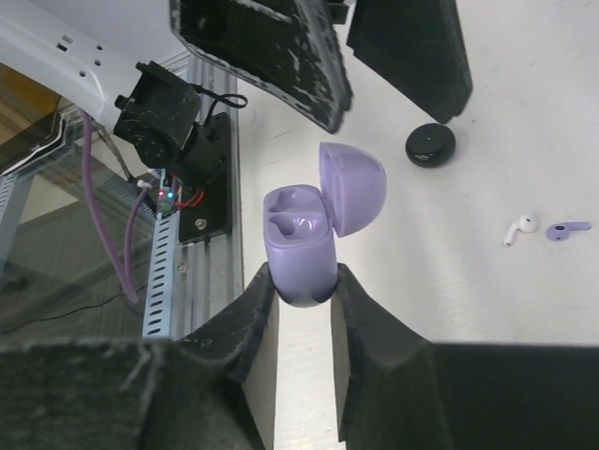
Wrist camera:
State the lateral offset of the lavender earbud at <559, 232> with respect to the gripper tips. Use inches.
Right 7.8 inches
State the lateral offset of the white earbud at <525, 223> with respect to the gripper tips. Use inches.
Right 7.1 inches
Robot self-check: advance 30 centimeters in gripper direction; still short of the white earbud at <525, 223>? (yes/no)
No
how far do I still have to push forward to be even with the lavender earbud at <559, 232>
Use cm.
10.9 centimeters
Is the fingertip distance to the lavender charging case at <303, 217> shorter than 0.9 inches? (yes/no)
No
